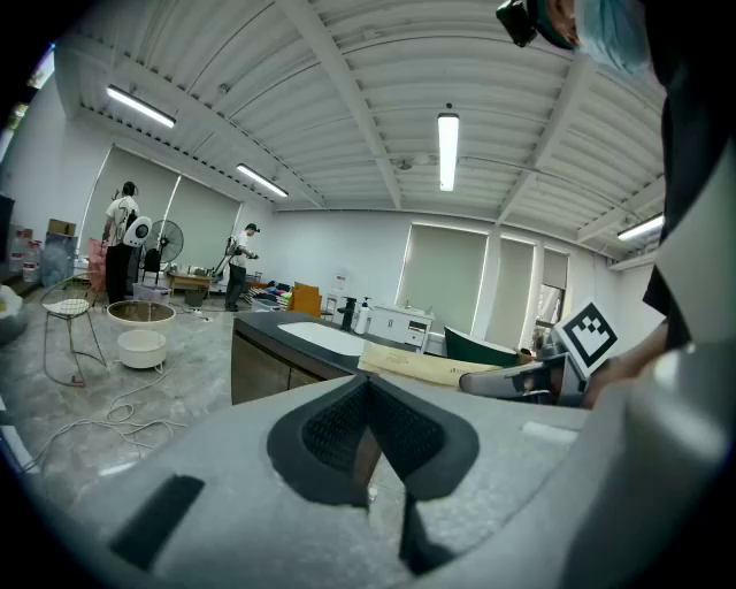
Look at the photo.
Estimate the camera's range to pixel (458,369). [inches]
8.1 in

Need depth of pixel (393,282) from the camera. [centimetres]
351.8 cm

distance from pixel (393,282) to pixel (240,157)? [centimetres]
401.9 cm

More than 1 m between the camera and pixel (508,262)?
yes

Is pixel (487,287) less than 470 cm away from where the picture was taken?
yes

